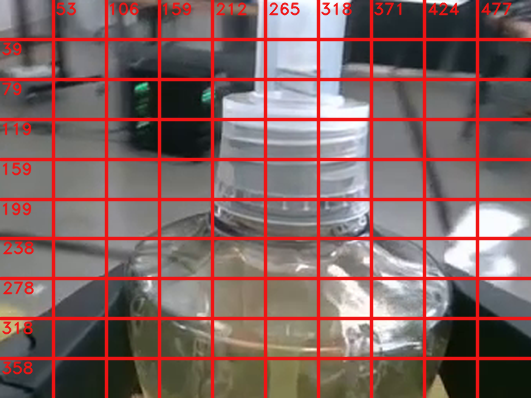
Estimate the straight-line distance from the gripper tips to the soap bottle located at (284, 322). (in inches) 1.2 inches
